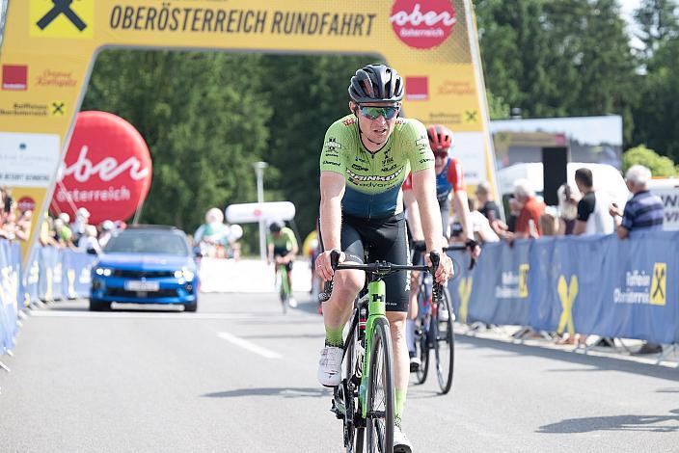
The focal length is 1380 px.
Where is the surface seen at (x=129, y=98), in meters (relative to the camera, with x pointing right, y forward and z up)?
(-11.21, 73.81, 6.83)

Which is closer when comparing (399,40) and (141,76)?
(399,40)

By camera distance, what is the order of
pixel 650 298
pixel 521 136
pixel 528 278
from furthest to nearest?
pixel 521 136 → pixel 528 278 → pixel 650 298

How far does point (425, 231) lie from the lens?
659 cm

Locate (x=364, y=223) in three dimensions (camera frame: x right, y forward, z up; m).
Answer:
(0.12, 7.00, 0.02)

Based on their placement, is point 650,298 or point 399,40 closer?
point 650,298

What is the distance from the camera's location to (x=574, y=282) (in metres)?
15.9

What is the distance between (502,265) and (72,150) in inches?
903

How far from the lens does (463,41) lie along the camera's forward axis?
91.6 ft

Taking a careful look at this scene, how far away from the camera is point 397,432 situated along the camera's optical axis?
19.9 feet

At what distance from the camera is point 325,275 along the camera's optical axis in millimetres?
6254

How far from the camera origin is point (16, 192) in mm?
26984

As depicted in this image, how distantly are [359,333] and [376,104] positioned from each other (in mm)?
1120

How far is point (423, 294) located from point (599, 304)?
4241mm

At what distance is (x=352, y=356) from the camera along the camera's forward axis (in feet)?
22.5

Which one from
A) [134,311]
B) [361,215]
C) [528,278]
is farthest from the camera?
[134,311]

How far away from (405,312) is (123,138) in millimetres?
33425

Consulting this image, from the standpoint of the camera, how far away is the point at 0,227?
1684 cm

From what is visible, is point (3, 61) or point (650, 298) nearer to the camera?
point (650, 298)

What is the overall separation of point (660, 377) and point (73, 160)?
95.1 feet

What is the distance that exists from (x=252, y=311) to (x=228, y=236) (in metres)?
12.8

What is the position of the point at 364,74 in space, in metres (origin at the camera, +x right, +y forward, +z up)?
(0.12, 6.55, 0.72)

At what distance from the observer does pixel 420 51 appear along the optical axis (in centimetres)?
2759
